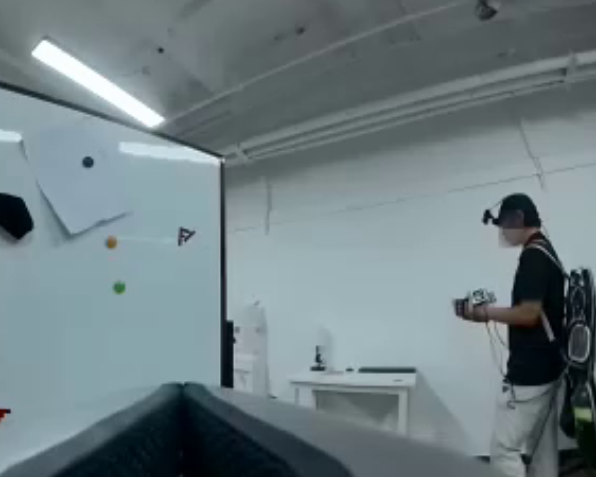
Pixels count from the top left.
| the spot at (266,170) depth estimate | 364 centimeters. |
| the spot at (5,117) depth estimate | 54 centimeters. |
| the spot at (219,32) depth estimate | 277 centimeters. |
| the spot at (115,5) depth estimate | 212 centimeters. |
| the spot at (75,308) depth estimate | 62 centimeters. |
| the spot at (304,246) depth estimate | 325 centimeters. |
